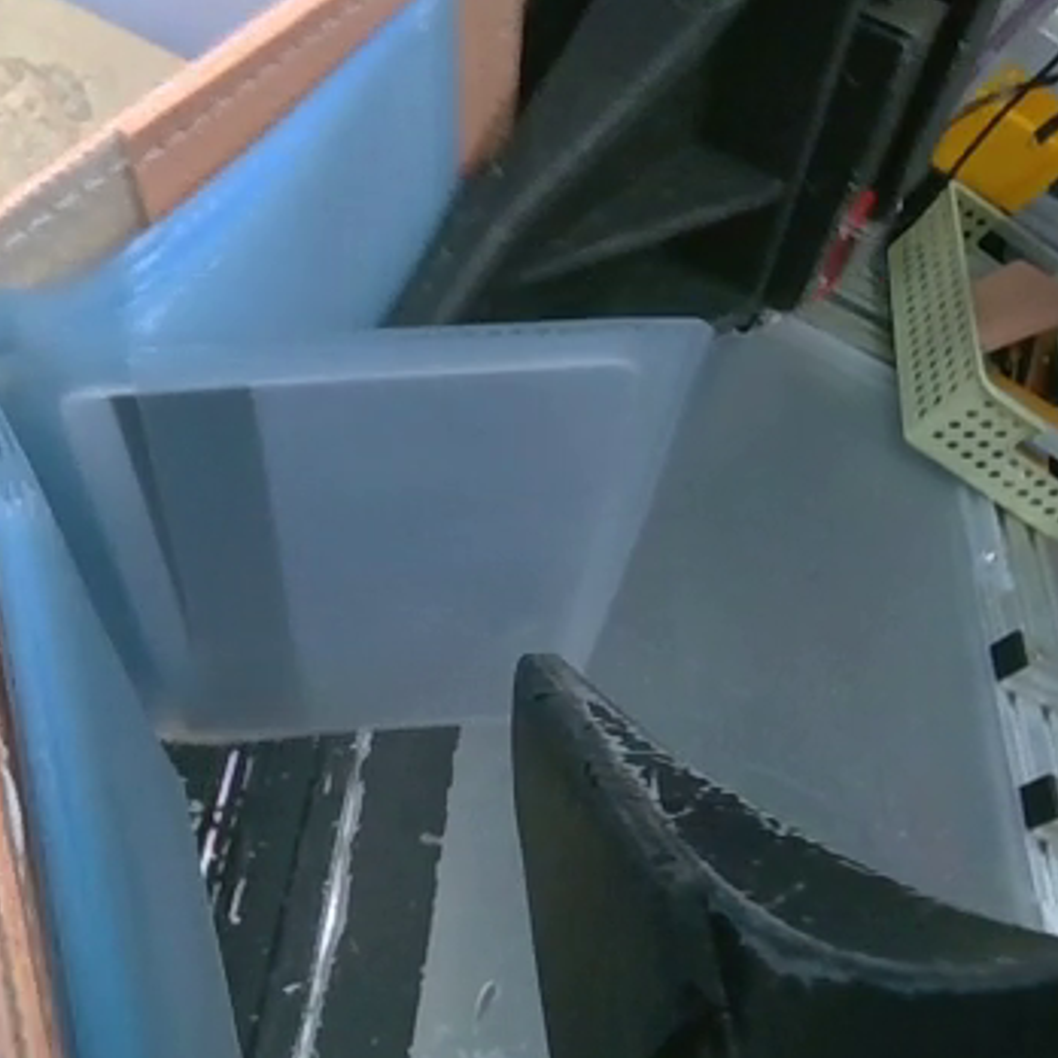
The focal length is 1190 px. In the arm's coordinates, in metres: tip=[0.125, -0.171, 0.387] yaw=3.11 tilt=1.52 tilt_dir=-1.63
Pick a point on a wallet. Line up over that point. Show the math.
Wallet: at (144, 165)
Where the gripper would land: (257, 729)
Gap right in the image ≈ -0.035 m
Gap up in the image ≈ 0.019 m
Image right, in the arm's axes = (cos(yaw), sin(yaw)) = (cos(3.11), sin(3.11)) = (-1.000, 0.032)
Image up, in the arm's axes = (-sin(yaw), cos(yaw)) = (-0.032, -1.000)
Move = gap right × image right + gap up × image up = -0.035 × (-1.000, 0.032) + 0.019 × (-0.032, -1.000) = (0.034, -0.020) m
New position = tip + move = (0.125, -0.171) + (0.034, -0.020) = (0.159, -0.191) m
Length of the move = √(0.034² + (-0.020)²) = 0.039 m
Already lined up (within 0.02 m)? 0.039 ≥ 0.02, so no
